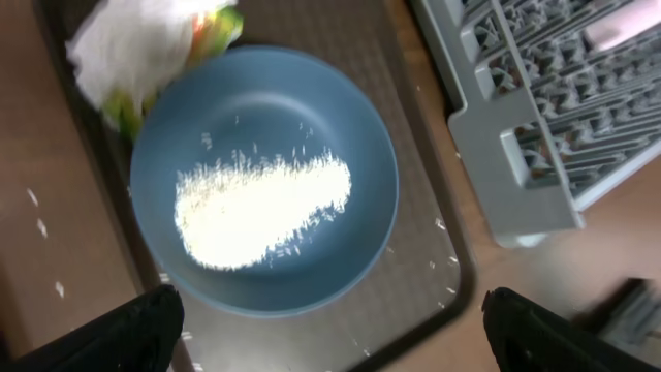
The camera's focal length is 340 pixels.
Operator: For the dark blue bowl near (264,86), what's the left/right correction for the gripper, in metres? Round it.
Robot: Left: 0.06 metres
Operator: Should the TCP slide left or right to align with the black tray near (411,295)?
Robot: Right
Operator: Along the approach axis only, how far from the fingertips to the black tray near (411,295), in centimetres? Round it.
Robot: 19 centimetres
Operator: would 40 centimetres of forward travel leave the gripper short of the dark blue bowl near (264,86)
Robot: No
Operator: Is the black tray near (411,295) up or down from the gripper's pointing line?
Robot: Down
